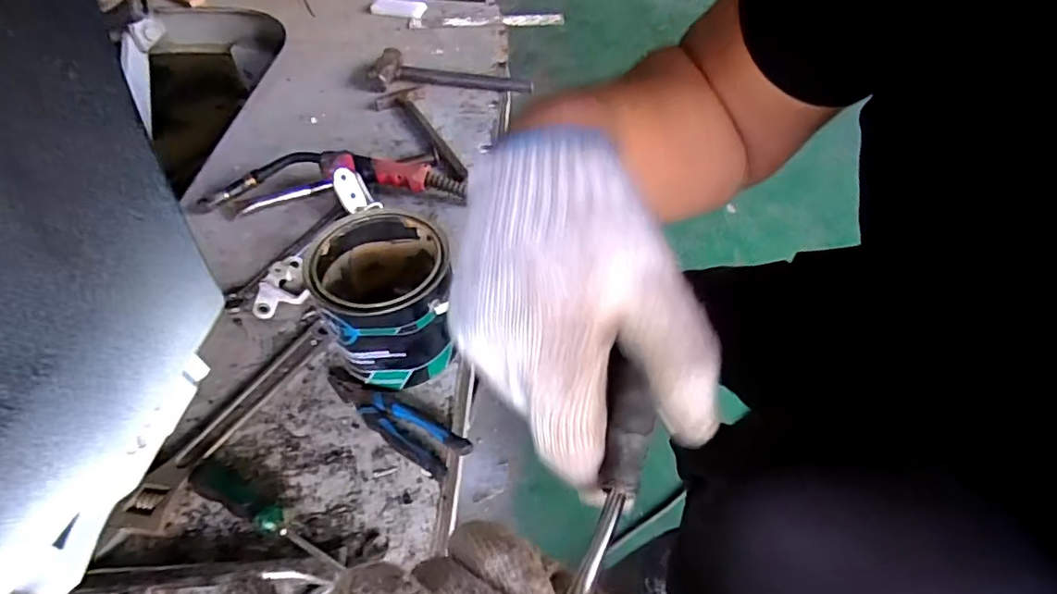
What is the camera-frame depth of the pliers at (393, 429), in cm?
66.4
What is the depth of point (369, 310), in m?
0.618
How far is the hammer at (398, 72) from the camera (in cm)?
114.5
